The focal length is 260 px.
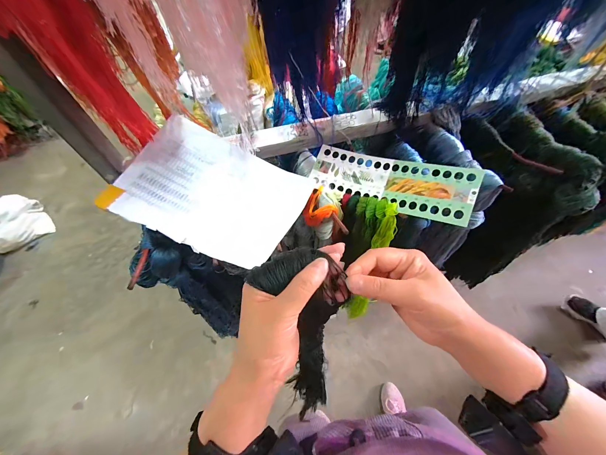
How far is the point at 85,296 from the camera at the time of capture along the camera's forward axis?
1484 millimetres

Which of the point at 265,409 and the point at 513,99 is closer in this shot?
the point at 265,409

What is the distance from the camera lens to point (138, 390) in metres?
1.248

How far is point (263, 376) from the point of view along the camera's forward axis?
0.723 ft

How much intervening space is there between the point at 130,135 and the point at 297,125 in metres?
0.298

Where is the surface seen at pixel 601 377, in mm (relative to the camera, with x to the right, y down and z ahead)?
(1481, 743, 1275)

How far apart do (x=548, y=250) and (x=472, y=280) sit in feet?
4.101

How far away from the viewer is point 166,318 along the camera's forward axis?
142.5cm

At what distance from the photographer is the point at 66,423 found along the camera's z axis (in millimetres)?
1170

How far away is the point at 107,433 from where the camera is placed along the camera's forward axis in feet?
3.795

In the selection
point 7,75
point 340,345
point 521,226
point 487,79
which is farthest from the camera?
point 340,345

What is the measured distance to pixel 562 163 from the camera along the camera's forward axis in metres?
0.533

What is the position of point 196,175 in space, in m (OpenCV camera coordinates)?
(-0.187, -0.091, 0.451)

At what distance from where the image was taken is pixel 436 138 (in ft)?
1.828

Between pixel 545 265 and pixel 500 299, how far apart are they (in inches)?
14.42

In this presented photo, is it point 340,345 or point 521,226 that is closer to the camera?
point 521,226

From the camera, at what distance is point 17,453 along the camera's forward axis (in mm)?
1125

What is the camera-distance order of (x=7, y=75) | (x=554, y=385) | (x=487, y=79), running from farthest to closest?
(x=487, y=79) > (x=7, y=75) > (x=554, y=385)

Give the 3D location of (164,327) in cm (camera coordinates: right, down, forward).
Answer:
(-75.7, 54.5, 140.2)

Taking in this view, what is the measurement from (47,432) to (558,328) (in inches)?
102.57

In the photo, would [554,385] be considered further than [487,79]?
No

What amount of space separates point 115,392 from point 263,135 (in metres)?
1.463

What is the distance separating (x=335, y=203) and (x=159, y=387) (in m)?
1.396
